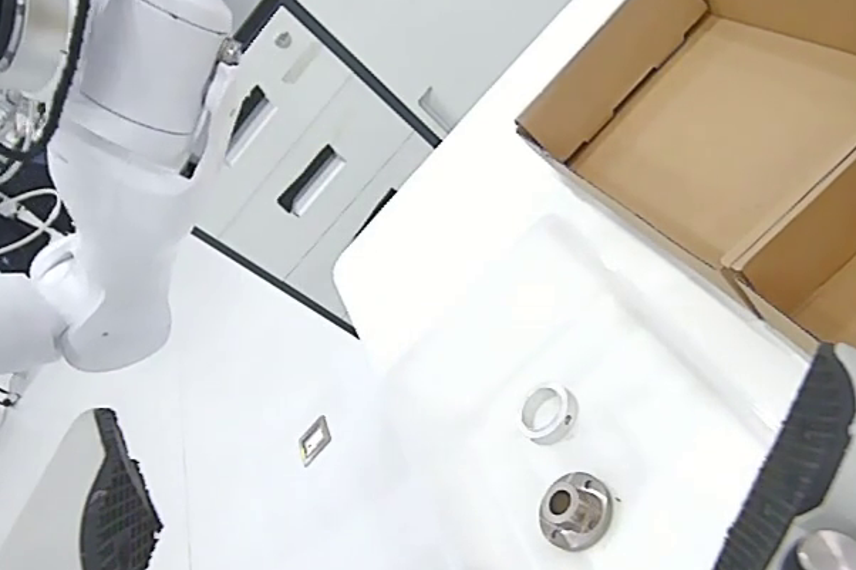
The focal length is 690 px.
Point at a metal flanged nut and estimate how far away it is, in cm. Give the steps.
Location: (578, 503)
Edge pixels: (557, 547), (593, 475)
Apparent size = sqrt((593 - 557)^2 + (547 - 475)^2) = 80 px
Physical size ≈ 5.5 cm
Distance = focal length * physical size / apparent size = 690 * 5.5 / 80 = 47.4 cm
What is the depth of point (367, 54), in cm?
100.4
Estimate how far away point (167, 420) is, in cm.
305.7
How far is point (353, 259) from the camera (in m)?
0.896
